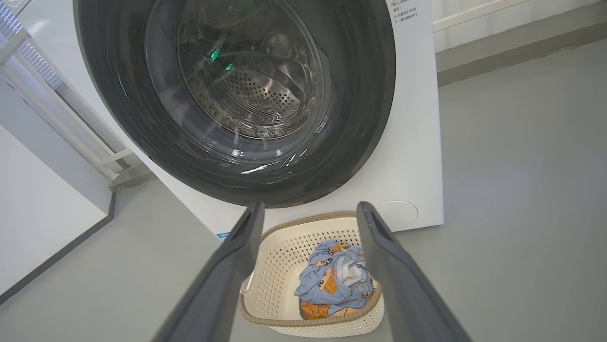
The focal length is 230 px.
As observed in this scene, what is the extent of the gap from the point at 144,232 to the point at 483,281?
1249 mm

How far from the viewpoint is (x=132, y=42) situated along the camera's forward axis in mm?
340

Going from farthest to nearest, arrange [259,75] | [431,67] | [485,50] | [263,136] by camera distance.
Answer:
[485,50]
[263,136]
[259,75]
[431,67]

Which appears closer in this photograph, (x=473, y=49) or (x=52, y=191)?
(x=473, y=49)

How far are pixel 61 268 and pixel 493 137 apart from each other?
1986 millimetres

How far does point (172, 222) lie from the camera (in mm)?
1042

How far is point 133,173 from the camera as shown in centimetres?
154.2

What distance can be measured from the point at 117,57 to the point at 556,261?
2.662 ft

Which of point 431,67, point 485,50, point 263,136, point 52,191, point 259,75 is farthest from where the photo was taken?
point 52,191

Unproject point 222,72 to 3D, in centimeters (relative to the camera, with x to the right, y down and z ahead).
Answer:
(-14.3, -17.3, 41.8)

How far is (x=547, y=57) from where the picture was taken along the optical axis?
879mm

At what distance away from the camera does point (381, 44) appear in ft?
0.91

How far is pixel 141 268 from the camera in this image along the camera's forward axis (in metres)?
0.87

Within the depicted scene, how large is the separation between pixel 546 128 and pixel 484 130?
0.15 metres

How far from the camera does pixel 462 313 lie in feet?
1.32

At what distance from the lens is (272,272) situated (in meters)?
0.55

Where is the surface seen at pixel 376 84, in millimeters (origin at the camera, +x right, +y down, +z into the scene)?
(96, -110, 303)

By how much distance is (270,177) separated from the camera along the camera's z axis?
1.455ft

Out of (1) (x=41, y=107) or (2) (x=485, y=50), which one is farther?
(1) (x=41, y=107)

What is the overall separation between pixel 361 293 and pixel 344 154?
0.26 metres

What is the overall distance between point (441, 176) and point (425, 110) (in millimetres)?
147

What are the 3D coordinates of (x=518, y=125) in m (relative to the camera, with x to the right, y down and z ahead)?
(0.645, -0.131, 0.680)
